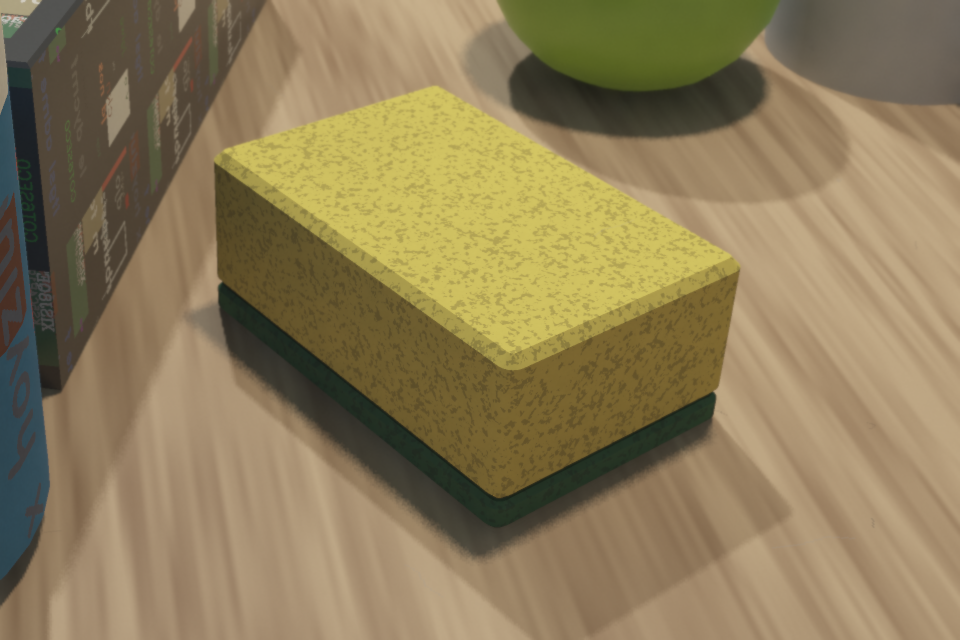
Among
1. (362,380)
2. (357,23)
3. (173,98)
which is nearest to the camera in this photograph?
(362,380)

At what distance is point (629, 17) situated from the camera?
39.9cm

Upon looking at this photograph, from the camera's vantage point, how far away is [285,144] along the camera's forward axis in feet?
1.056

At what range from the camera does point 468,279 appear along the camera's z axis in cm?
28.4

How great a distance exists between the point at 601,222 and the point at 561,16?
11.7cm

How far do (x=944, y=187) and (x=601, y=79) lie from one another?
92 mm

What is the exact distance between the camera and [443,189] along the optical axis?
31.1cm

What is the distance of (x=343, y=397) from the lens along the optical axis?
0.309m

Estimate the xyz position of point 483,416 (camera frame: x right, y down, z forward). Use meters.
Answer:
(0.001, 0.017, 0.274)

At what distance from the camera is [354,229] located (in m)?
0.296

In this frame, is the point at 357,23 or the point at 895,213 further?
the point at 357,23

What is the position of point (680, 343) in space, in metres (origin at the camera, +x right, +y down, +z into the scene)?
(0.037, 0.004, 0.295)

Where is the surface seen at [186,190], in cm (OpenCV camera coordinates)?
(-7.0, -3.1, 37.9)

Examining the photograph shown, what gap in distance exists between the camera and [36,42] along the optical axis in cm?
27.9

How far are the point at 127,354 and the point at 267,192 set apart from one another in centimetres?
4.6

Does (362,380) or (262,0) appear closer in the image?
(362,380)

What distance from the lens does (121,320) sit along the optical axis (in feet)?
1.088

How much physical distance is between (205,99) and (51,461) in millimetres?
142

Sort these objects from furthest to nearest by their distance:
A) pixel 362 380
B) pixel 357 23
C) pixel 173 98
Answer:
1. pixel 357 23
2. pixel 173 98
3. pixel 362 380

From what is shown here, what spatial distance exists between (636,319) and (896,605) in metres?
0.066

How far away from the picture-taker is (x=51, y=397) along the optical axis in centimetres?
30.8

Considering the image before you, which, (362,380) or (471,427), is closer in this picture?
(471,427)

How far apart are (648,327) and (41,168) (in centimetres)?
11.1
